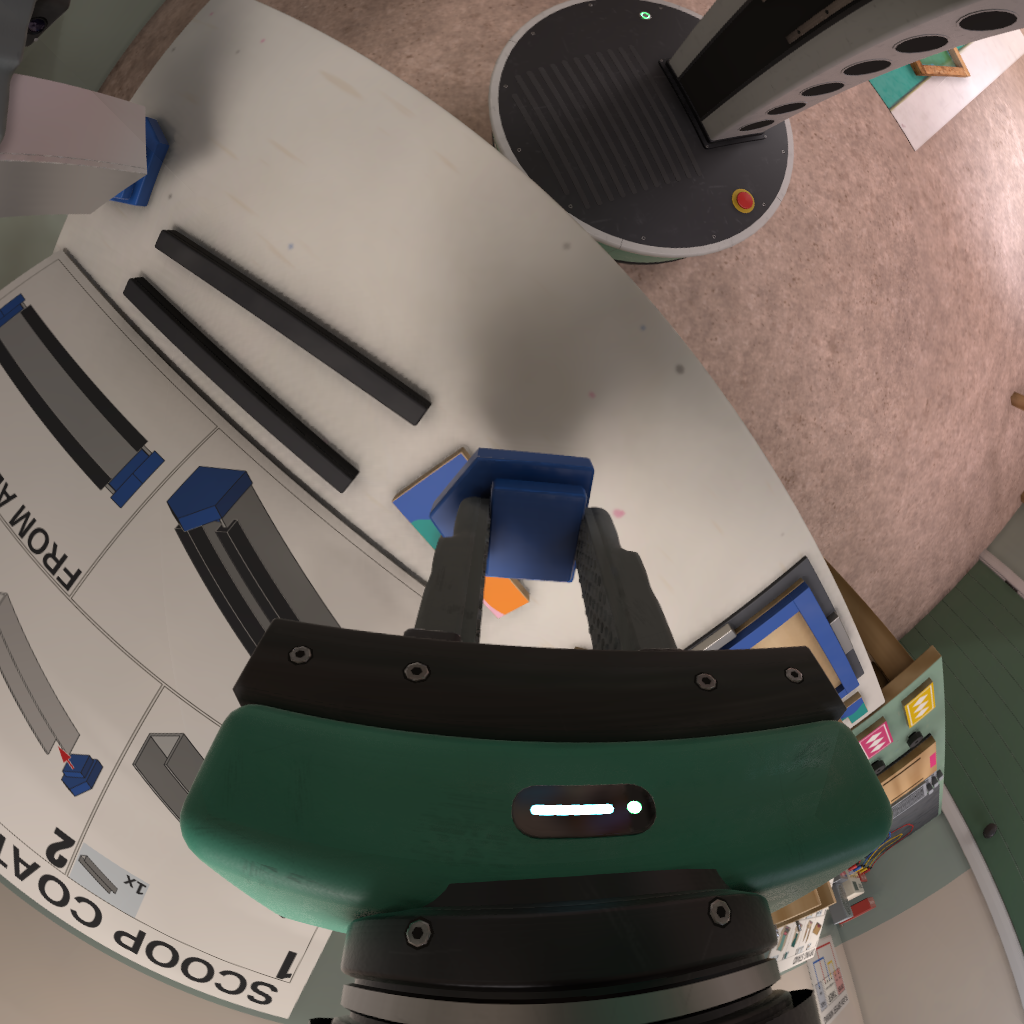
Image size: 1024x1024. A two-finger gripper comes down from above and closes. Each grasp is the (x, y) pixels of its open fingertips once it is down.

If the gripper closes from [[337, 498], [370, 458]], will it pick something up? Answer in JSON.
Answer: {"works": false, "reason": "off_balance"}

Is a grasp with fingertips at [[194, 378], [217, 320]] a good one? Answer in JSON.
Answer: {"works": true}

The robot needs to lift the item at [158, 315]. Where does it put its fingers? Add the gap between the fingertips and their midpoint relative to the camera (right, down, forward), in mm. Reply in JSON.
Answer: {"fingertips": [[218, 395], [244, 349]], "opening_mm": 35, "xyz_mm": [-162, -80, 216]}

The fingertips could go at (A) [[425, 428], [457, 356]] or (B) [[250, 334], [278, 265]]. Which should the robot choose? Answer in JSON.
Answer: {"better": "B", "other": "off_balance"}

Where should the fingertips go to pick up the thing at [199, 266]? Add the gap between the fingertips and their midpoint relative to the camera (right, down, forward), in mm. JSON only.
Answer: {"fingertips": [[266, 339], [296, 285]], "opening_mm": 35, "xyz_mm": [-124, -107, 202]}

